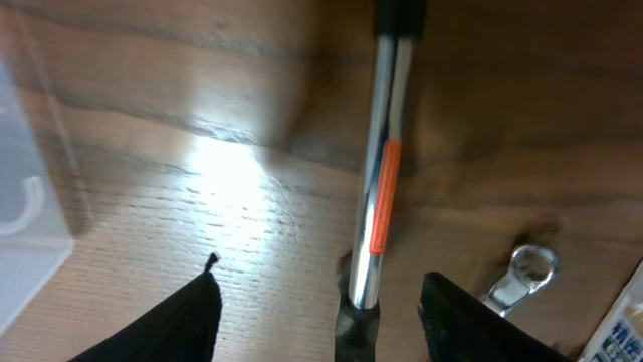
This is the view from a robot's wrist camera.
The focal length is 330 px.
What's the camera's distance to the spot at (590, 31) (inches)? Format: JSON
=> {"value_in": 3.6}
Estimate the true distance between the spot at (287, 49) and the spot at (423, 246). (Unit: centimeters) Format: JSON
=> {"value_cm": 9.2}
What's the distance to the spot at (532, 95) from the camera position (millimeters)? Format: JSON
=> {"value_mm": 101}
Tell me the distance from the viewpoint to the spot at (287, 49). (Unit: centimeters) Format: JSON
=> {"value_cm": 9.8}
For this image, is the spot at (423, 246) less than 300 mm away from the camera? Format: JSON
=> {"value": true}
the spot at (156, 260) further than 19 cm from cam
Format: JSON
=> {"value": false}
